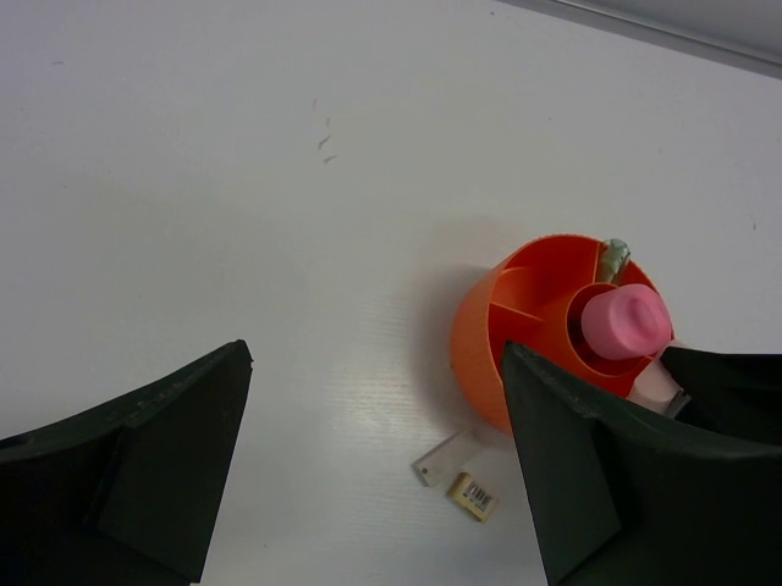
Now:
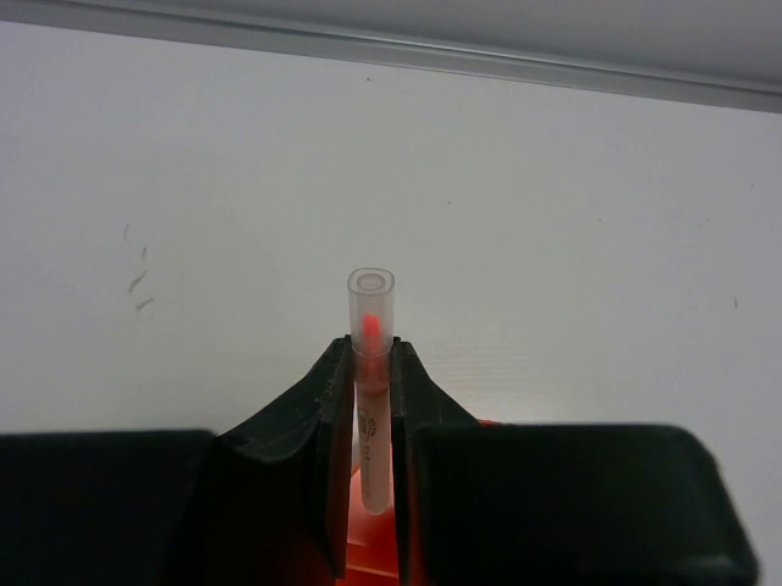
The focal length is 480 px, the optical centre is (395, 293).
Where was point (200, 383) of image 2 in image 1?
[371, 220]
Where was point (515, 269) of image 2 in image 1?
[594, 174]
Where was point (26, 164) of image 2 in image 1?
[239, 42]
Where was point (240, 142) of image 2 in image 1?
[394, 48]
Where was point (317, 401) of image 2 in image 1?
on the gripper
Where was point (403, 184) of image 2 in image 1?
[515, 99]
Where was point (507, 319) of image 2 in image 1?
[587, 209]
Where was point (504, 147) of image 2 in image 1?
[590, 81]
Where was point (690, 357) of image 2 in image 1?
[716, 256]
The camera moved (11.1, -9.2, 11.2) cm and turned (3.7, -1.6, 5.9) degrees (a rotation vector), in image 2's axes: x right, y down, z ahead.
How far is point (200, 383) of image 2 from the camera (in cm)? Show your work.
Same point in image 1: (371, 220)
Lens distortion: small
With the camera's turn undone = (371, 220) rotated by (-3.7, 1.6, -5.9) degrees = (379, 254)
Disparity in x = 379 - 200 = 179 px
Pixels from centre = 379 - 395 = -16 px
Depth = (focal length * move right - pixels from centre * move ahead) / disparity = (480 * 11.1 - (-16) * 11.2) / 179 = (5328 - (-179.2)) / 179 = 5507.2 / 179 = 30.8 cm
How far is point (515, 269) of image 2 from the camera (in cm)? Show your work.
Same point in image 1: (594, 174)
Lens distortion: small
With the camera's turn undone = (594, 174) rotated by (-3.7, 1.6, -5.9) degrees = (595, 185)
Disparity in y = 185 - 269 = -84 px
Pixels from centre = 185 - 293 = -108 px
Depth = (focal length * move down - pixels from centre * move ahead) / disparity = (480 * (-9.2) - (-108) * 11.2) / (-84) = (-4416 - (-1209.6)) / (-84) = -3206.4 / (-84) = 38.2 cm
